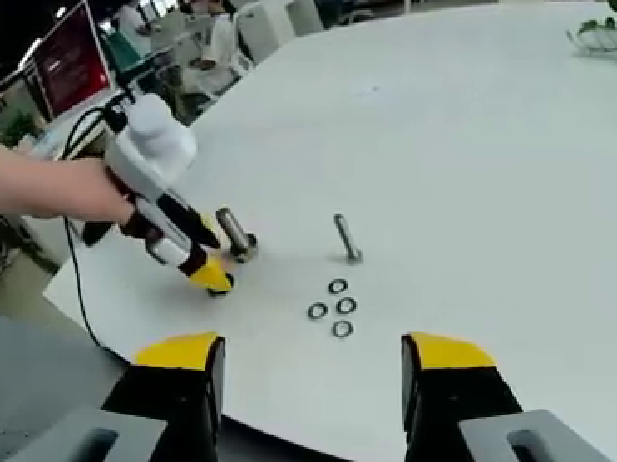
What's the z-distance of the point at (464, 0) from the camera (cm)?
Answer:
About 351.0 cm.
Tell me: the point at (87, 200) or the point at (260, 240), which is nearer the camera?
Answer:
the point at (87, 200)
Say which is more distant from the camera: the point at (554, 225) or the point at (300, 27).
Answer:
The point at (300, 27) is farther.
Distance of the point at (132, 283) relative to the point at (554, 225) (cm)?
Answer:
52.7 cm or so.
Which one's further back, the point at (132, 283) or the point at (70, 70)?
Answer:
Looks like the point at (70, 70).
